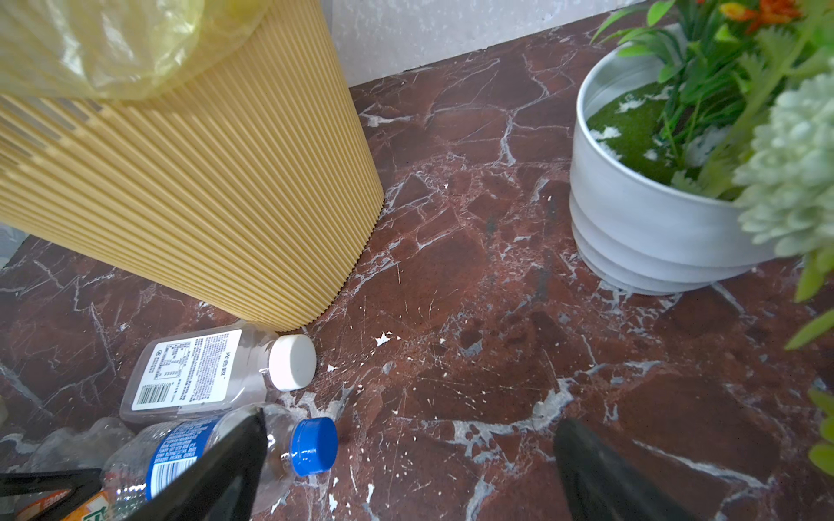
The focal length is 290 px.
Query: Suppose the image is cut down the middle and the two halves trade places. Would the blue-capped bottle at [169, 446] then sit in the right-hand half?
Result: yes
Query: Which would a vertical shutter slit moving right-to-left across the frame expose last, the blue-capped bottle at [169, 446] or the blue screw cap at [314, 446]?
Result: the blue-capped bottle
